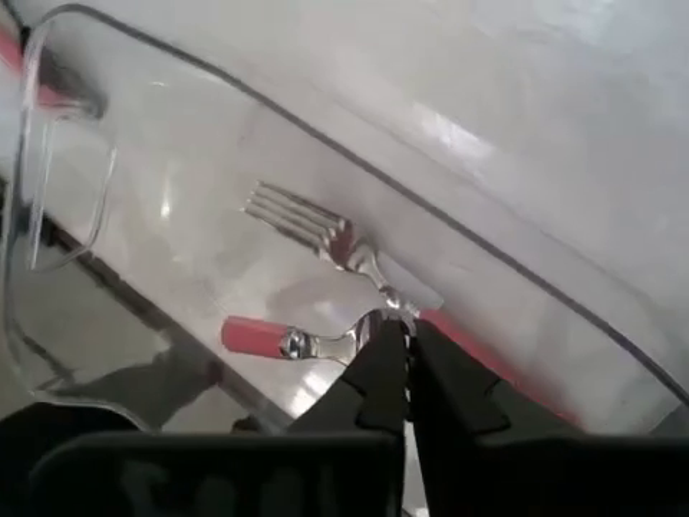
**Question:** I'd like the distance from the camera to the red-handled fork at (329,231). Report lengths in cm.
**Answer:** Measured from the camera, the red-handled fork at (329,231) is 24.5 cm away.

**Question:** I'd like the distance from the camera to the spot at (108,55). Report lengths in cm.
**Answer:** Measured from the camera, the spot at (108,55) is 28.6 cm away.

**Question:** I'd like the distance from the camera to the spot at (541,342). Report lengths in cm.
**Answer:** Measured from the camera, the spot at (541,342) is 20.4 cm away.

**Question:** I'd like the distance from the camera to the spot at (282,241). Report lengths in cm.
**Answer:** Measured from the camera, the spot at (282,241) is 26.4 cm away.

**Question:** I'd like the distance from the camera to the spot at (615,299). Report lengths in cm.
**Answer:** Measured from the camera, the spot at (615,299) is 18.9 cm away.

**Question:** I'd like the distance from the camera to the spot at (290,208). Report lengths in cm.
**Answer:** Measured from the camera, the spot at (290,208) is 25.5 cm away.

